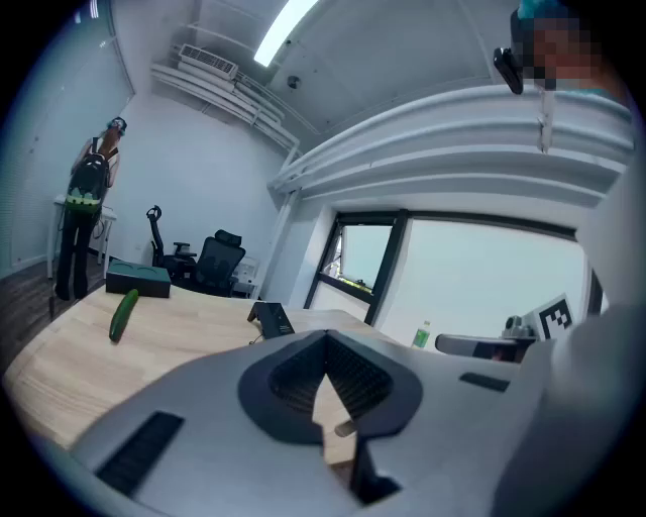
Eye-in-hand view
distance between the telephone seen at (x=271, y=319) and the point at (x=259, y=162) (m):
2.54
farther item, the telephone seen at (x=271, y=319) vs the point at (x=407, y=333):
point at (x=407, y=333)
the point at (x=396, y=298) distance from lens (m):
1.20
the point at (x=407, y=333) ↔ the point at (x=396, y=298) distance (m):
0.30
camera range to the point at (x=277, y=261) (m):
2.31
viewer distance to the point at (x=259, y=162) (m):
2.12
